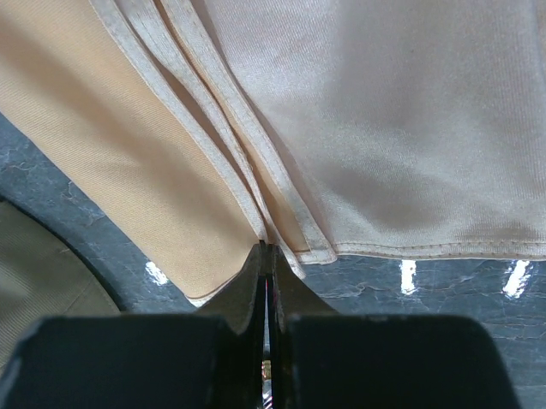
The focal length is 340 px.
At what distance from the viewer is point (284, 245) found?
0.491ft

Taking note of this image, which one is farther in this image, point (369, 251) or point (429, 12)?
point (369, 251)

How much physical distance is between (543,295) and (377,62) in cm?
13.4

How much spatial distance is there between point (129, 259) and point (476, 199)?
0.181 metres

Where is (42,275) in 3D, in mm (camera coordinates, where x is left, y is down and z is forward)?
(130, 40, 186)

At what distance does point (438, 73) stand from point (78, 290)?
0.217 meters

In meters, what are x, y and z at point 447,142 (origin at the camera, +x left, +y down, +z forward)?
(-0.057, -0.020, 0.109)

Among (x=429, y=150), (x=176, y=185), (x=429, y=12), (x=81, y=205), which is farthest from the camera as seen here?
(x=81, y=205)

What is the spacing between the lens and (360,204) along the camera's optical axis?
0.431 ft

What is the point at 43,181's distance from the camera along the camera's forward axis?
16.8 cm

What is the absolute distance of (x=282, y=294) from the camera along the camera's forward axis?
90 mm

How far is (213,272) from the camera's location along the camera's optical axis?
0.162 metres

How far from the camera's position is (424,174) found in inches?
4.62

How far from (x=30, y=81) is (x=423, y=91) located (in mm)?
129

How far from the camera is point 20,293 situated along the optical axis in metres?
0.177

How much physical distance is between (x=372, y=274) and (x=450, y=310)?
47mm

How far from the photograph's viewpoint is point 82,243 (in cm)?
19.9

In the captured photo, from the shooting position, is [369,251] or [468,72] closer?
[468,72]

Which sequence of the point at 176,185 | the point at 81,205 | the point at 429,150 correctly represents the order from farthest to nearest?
the point at 81,205, the point at 176,185, the point at 429,150

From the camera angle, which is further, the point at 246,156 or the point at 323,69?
the point at 246,156

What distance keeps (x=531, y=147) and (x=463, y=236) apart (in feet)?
0.138

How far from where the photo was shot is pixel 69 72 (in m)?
0.115

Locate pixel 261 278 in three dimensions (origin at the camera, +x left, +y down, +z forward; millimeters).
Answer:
(4, 23, 104)
